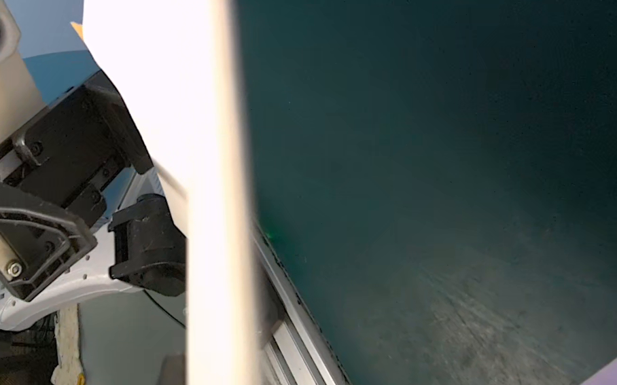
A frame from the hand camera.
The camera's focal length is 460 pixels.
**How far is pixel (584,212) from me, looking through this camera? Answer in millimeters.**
Approximately 342mm

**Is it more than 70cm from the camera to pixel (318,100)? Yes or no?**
No

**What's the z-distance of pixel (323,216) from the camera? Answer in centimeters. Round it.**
Approximately 48cm

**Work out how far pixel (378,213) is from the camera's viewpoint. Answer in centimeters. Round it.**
Approximately 44cm

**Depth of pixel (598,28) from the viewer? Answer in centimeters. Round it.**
Approximately 35cm

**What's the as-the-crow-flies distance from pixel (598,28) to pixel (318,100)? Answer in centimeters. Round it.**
Approximately 23cm

